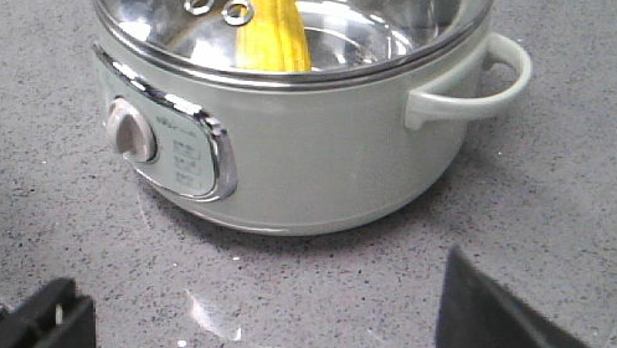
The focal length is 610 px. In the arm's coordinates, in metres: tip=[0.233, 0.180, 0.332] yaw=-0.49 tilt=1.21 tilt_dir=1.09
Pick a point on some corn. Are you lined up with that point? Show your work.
Corn: pixel (272, 42)
Spot straight below the gripper: below the picture
Gap right in the picture ≈ 0.006 m
Gap up in the picture ≈ 0.231 m
Picture right, in the arm's axes = (cos(yaw), sin(yaw)) = (cos(-0.49), sin(-0.49)) = (0.882, -0.471)
Picture up, in the arm's axes = (-sin(yaw), cos(yaw)) = (0.471, 0.882)
Move = gap right * picture right + gap up * picture up = 0.006 * (0.882, -0.471) + 0.231 * (0.471, 0.882) = (0.114, 0.201) m
Goal = tip + move = (0.233, 0.180) + (0.114, 0.201) = (0.347, 0.381) m
Distance to move = sqrt(0.114^2 + 0.201^2) = 0.231 m
Lined up (within 0.02 m)? 0.231 >= 0.02, so no
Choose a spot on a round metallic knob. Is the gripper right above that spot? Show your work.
Round metallic knob: pixel (132, 138)
Spot straight below the gripper: below the picture
Gap right in the picture ≈ -0.076 m
Gap up in the picture ≈ 0.198 m
Picture right, in the arm's axes = (cos(yaw), sin(yaw)) = (cos(-0.49), sin(-0.49)) = (0.882, -0.471)
Picture up, in the arm's axes = (-sin(yaw), cos(yaw)) = (0.471, 0.882)
Move = gap right * picture right + gap up * picture up = -0.076 * (0.882, -0.471) + 0.198 * (0.471, 0.882) = (0.026, 0.210) m
Goal = tip + move = (0.233, 0.180) + (0.026, 0.210) = (0.259, 0.390) m
Distance to move = sqrt(0.026^2 + 0.210^2) = 0.212 m
Lined up (within 0.02 m)? 0.212 >= 0.02, so no
